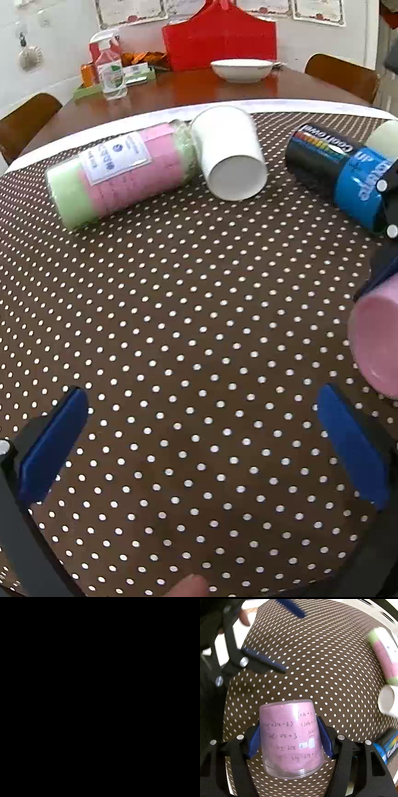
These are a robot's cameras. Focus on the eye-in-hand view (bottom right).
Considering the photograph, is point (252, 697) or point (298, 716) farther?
point (252, 697)

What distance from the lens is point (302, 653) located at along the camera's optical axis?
0.544ft

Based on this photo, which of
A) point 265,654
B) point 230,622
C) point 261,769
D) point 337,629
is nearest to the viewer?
point 230,622

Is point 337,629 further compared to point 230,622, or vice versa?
point 337,629

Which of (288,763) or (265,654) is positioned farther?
(265,654)

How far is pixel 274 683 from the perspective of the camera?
0.500 feet

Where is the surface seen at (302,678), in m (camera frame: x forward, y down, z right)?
(0.158, -0.031, 0.005)

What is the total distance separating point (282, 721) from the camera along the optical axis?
3.17 inches

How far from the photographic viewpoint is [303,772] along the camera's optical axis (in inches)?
2.74

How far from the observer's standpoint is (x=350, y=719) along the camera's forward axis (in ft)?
0.501

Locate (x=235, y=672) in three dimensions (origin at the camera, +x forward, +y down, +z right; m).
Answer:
(0.081, -0.025, -0.063)

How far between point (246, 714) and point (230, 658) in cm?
9.8

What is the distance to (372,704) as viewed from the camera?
0.526 feet

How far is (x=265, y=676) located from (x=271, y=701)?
0.142 feet

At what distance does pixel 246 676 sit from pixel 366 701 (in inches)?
9.01

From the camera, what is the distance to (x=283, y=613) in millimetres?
185

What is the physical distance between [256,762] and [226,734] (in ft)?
0.232

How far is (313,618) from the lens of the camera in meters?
0.189

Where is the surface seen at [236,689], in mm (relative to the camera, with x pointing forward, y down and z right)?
(145, -14, -107)

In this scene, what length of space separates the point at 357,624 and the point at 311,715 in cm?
31.9

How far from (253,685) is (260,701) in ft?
0.102

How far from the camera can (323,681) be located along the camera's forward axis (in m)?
0.160

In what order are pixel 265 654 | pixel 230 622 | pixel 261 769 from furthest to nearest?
pixel 265 654 → pixel 261 769 → pixel 230 622
